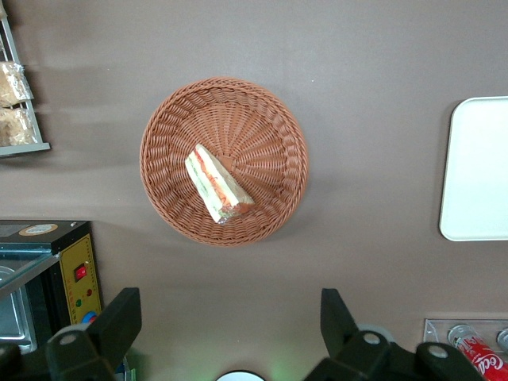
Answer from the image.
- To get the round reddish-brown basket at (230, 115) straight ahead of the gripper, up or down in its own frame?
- up
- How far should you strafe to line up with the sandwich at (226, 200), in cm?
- left: 3.2 cm
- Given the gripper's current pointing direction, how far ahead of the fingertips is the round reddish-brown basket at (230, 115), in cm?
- roughly 41.4 cm
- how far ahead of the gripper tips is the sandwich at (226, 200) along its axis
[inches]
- roughly 12.6 in
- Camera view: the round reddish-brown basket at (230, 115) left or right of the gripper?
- left
